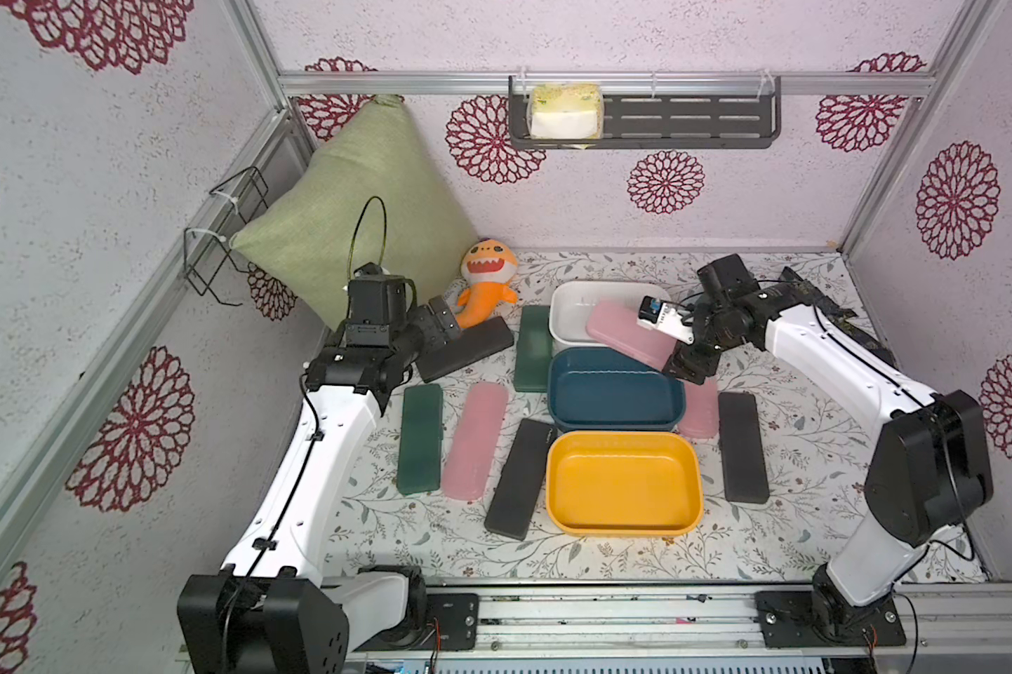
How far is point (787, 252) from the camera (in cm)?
124.5
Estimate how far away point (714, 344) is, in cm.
75.5
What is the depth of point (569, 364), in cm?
97.1
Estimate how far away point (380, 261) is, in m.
0.700
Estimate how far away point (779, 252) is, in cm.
125.5
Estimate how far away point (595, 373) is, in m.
1.020
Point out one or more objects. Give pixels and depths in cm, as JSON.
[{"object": "green pencil case by white box", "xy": [535, 347], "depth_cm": 105.5}, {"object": "yellow storage box", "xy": [650, 481], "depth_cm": 87.8}]
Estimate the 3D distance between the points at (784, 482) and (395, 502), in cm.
65.8
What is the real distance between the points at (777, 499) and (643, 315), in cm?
39.7
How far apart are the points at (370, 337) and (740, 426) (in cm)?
65.4
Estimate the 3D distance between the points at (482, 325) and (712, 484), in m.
0.534
